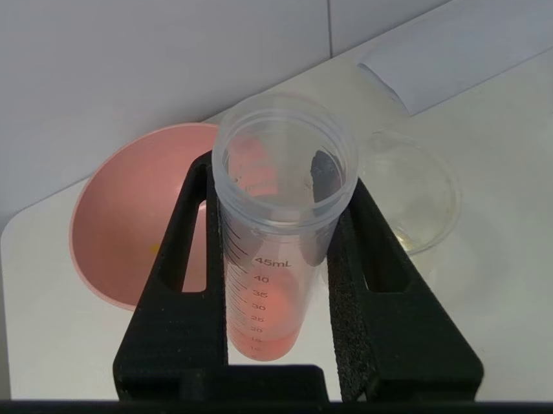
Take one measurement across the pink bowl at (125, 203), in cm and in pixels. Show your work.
Real size ≈ 13.4 cm
Opposite edges: (90, 287), (167, 127)
Size in the image = sqrt((167 - 90)^2 + (287 - 127)^2) = 178 px
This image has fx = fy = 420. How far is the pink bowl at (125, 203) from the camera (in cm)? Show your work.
Depth = focal length * real size / size in the image = 420 * 13.4 / 178 = 31.6 cm
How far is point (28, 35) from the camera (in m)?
0.302
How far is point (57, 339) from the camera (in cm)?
33.3
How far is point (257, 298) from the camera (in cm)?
12.0
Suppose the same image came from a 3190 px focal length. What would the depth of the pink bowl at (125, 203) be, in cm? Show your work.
Depth = focal length * real size / size in the image = 3190 * 13.4 / 178 = 240.1 cm
